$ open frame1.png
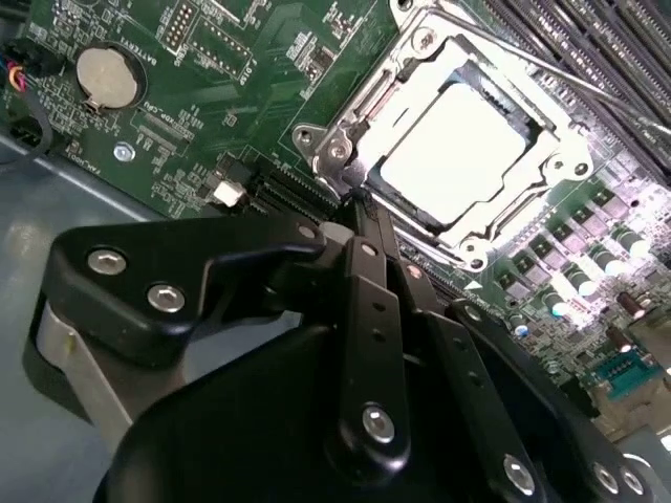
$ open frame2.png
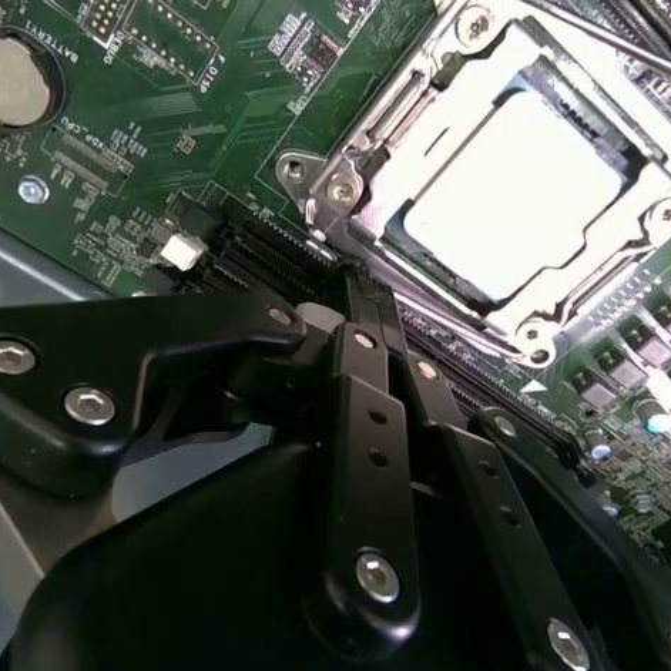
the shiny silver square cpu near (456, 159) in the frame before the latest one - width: 4.4 cm
